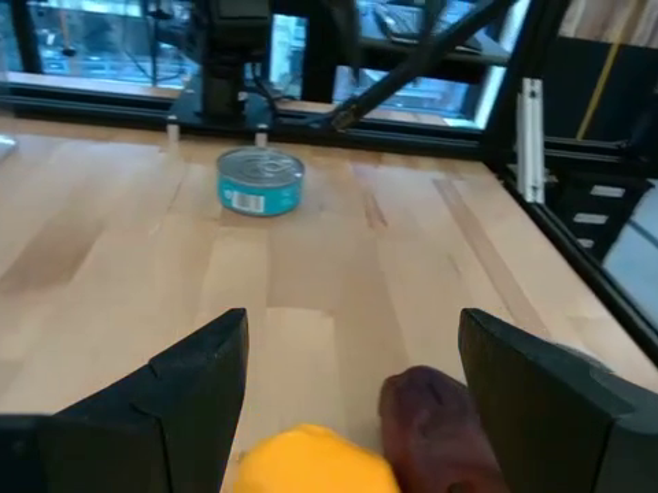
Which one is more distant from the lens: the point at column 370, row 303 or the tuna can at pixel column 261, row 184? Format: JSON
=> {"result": "tuna can at pixel column 261, row 184"}
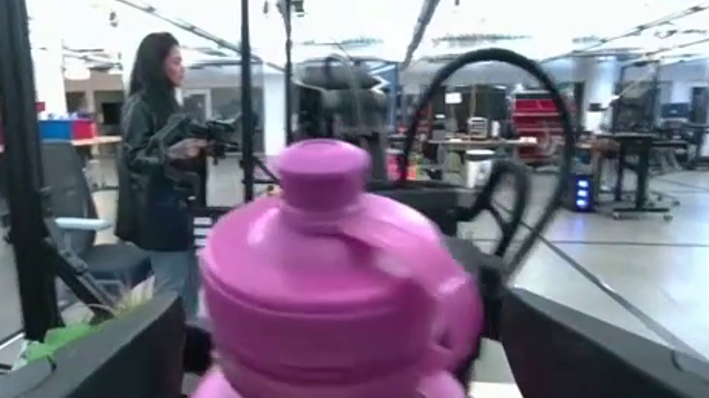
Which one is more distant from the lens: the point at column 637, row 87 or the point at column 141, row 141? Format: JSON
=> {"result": "point at column 637, row 87"}
